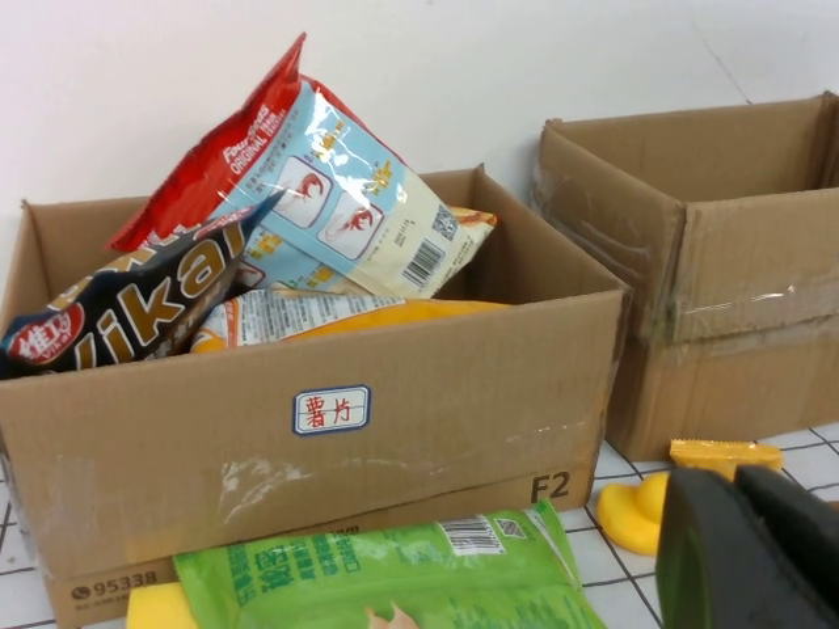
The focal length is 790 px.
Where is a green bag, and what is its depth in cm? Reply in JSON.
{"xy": [500, 570], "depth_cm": 37.8}
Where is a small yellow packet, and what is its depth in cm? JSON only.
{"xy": [721, 457], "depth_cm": 49.9}
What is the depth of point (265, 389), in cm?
35.8
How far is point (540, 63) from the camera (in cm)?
56.2
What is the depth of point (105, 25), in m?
0.475
